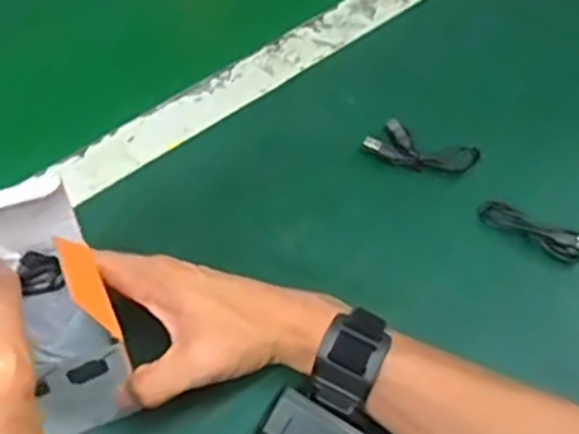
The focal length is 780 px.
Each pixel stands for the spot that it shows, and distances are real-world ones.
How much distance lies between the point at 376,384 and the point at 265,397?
71mm

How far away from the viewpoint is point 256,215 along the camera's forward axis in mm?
543

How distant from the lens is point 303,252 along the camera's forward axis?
543mm

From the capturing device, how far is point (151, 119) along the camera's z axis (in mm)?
583

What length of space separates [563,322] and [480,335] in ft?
0.18

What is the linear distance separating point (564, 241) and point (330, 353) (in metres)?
0.20

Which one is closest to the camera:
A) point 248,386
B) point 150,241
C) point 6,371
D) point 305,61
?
point 6,371

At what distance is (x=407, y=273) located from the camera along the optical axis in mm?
546

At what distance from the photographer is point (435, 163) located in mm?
569

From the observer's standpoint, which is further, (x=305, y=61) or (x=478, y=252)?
(x=305, y=61)

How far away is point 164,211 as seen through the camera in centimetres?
53.0

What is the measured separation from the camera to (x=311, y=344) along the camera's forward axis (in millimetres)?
447

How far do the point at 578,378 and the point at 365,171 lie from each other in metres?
0.20

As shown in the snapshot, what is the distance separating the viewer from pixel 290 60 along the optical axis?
625 mm

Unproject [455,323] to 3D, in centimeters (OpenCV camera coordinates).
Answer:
(11.3, 7.3, 53.8)

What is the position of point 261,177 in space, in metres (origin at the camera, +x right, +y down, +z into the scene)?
(-0.020, -0.028, 0.551)

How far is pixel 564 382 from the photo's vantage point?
521mm

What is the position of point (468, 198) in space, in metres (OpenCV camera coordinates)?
(0.127, -0.014, 0.560)

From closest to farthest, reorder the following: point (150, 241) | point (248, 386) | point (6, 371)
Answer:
point (6, 371) → point (248, 386) → point (150, 241)

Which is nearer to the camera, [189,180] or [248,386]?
[248,386]

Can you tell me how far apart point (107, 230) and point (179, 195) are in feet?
0.18

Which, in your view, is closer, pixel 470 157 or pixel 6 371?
pixel 6 371

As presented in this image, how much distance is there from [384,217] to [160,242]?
158 mm
